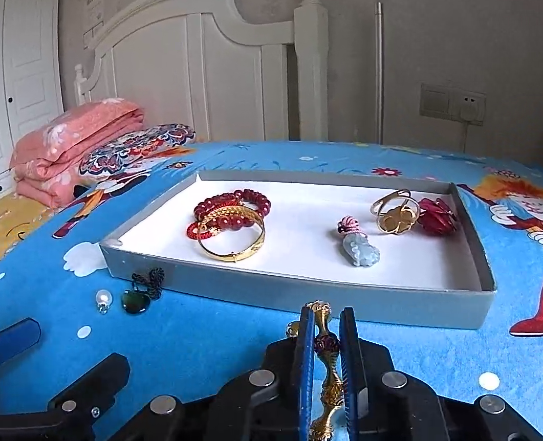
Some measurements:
Where along the depth axis is the spot at x=392, y=395, counting from the camera? No need to be exact.
6cm
How far into the scene is the pale pendant at x=360, y=249, counting from the camera? No need to be exact.
23cm
Give me the depth of the red beads at x=235, y=222. No need to be exact.
29cm
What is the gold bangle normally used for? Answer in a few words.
Worn on the wrist as jewellery.
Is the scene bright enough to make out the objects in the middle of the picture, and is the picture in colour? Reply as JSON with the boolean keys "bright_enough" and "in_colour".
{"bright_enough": true, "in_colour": true}
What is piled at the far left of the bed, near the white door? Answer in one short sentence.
It is a folded pink patterned quilt or blanket.
Quick check: how far is the pale pendant at x=360, y=249 from the spot at x=392, y=395? No need to be exact.
17cm
